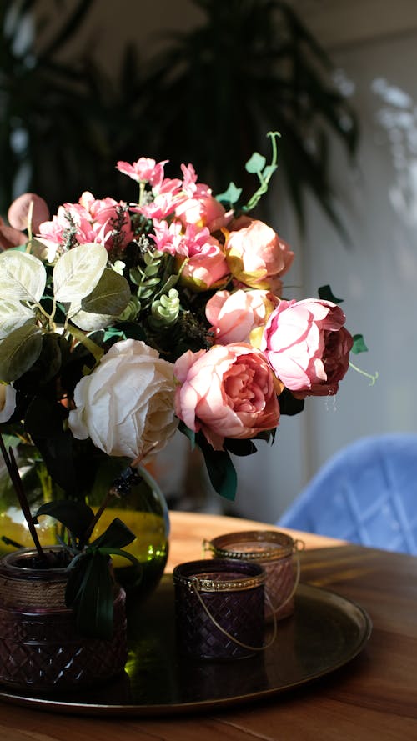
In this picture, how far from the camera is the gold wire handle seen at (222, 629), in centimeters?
107.2 centimeters.
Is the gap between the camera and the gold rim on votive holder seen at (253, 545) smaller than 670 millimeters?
No.
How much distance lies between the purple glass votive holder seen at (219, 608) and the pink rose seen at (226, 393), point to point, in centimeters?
20.2 centimeters.
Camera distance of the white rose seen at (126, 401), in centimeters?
97.0 centimeters.
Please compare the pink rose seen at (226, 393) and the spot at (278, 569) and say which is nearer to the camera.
The pink rose seen at (226, 393).
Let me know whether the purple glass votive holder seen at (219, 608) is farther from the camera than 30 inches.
Yes.
